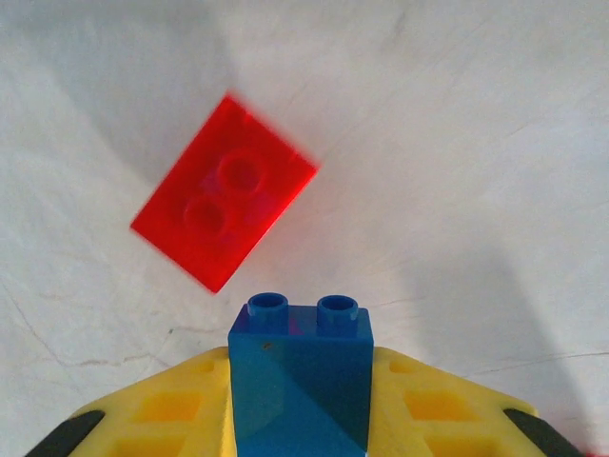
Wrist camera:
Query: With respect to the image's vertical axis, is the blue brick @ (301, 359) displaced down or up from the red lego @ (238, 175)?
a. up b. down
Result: b
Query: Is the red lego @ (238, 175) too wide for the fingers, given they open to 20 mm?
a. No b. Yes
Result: b
